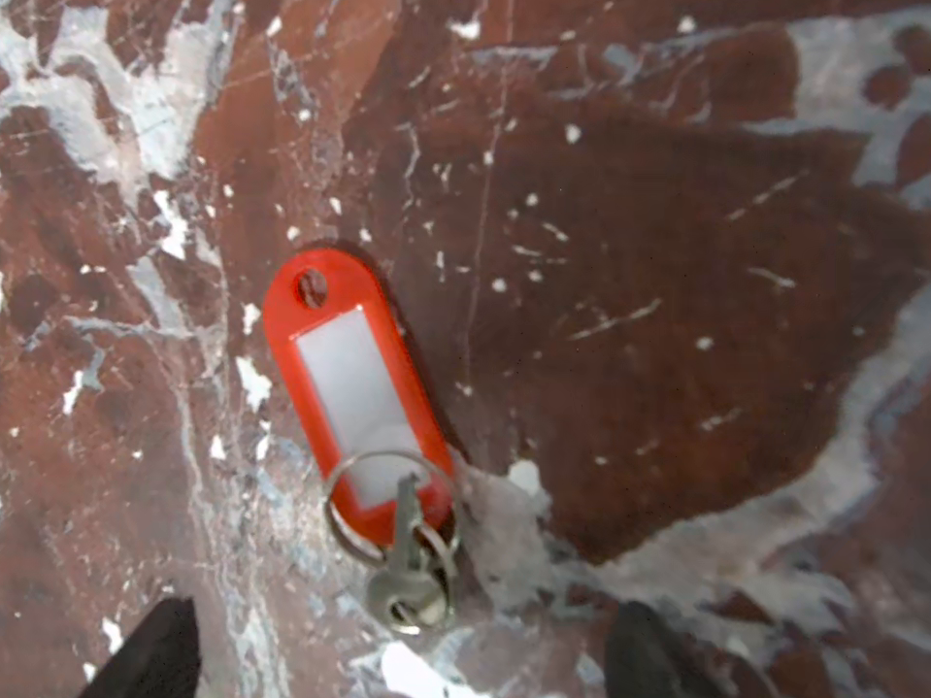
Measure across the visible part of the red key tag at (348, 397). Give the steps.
True span ~ 2.2 cm
Endpoints: (299, 418), (415, 371)
Span in pixels = sqrt((415 - 299)**2 + (418 - 371)**2) = 125 px
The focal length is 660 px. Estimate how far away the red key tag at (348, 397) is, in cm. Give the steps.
Distance from the camera = focal length * true span / span in pixels = 660 * 2.2 / 125 = 11.6 cm
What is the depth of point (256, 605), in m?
0.126
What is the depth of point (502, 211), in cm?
10.1
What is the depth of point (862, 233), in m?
0.085
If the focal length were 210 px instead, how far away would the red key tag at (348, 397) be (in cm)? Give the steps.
Distance from the camera = focal length * true span / span in pixels = 210 * 2.2 / 125 = 3.7 cm
